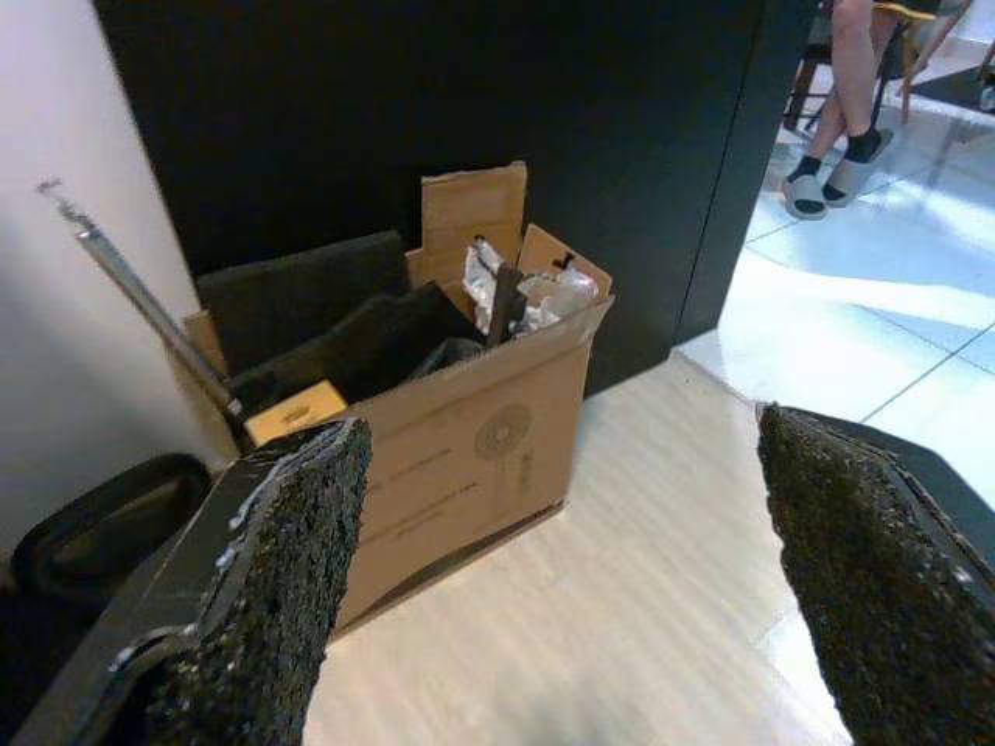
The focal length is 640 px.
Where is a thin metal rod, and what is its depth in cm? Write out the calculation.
Pixel: (87, 233)
Opposite edges: (43, 182), (243, 419)
Span in pixels = sqrt((243 - 43)^2 + (419 - 182)^2) = 310 px
Real span ≈ 26.1 cm
Depth = focal length * real span / span in pixels = 640 * 26.1 / 310 = 53.9 cm
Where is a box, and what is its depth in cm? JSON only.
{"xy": [471, 439], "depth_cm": 72.2}
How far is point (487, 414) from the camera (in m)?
0.710
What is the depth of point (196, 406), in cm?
61.9
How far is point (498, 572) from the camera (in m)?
0.877
